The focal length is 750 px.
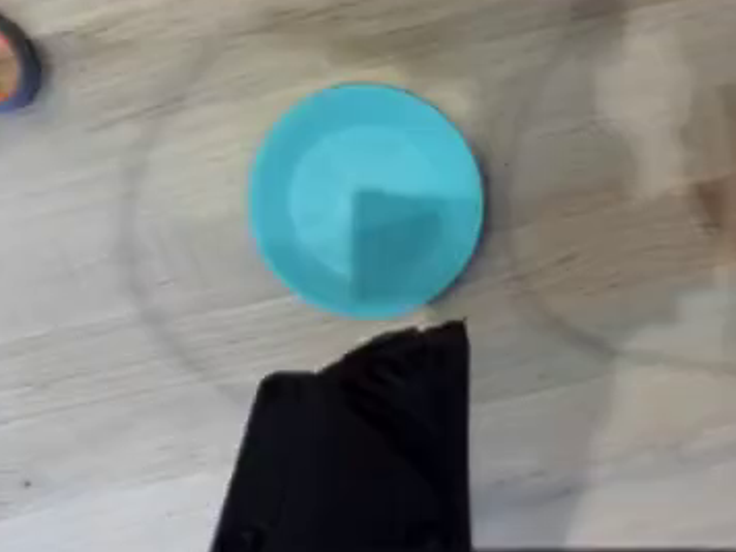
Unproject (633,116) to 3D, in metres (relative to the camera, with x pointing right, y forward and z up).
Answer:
(0.134, 0.367, 0.081)

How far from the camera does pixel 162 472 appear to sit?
1.367ft

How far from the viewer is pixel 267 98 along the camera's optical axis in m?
0.376

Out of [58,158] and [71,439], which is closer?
[58,158]

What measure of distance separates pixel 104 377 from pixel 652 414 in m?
0.291

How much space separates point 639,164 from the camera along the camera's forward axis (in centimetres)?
37.2

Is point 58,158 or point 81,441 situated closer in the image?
point 58,158

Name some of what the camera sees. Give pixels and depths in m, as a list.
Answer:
- teal plate (369, 197): 0.377 m

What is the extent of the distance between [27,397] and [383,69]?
9.74 inches

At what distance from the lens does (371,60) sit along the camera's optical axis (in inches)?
14.57

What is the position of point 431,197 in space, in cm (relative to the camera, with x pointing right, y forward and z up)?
(3.2, 37.4, 3.9)

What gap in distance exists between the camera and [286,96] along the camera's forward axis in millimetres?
375

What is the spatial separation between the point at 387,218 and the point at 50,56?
0.572ft

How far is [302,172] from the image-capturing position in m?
0.376

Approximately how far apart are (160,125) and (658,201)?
0.825 feet

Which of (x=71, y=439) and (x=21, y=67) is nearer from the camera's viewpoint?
(x=21, y=67)

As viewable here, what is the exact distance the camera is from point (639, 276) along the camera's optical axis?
0.383 m

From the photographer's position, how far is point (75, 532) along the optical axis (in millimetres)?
426
